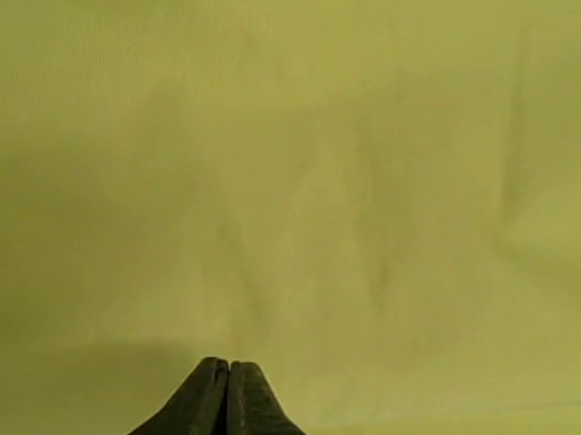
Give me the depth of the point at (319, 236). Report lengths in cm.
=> About 20.5 centimeters.
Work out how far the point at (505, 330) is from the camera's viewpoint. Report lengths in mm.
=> About 229 millimeters.
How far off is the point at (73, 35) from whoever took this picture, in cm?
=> About 17.9 centimeters.
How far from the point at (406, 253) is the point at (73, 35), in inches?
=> About 4.5 inches.
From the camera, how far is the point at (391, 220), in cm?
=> About 21.1 centimeters.
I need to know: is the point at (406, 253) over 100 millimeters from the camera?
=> Yes.
